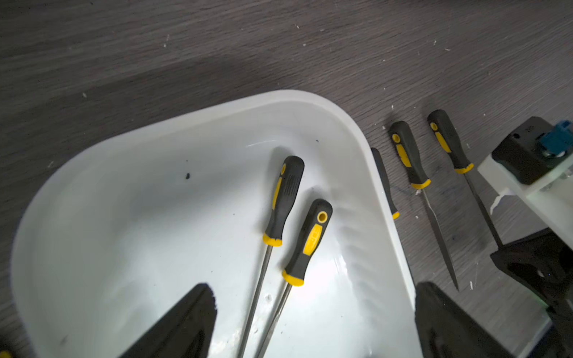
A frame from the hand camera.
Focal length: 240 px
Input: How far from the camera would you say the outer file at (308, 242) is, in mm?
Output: 178 mm
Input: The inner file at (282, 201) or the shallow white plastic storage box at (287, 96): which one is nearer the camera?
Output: the shallow white plastic storage box
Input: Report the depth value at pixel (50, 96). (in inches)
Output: 6.0 in
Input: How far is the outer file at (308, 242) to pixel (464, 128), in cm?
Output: 20.9 cm
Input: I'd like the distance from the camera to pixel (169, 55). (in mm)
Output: 168 mm
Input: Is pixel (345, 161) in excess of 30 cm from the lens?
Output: no
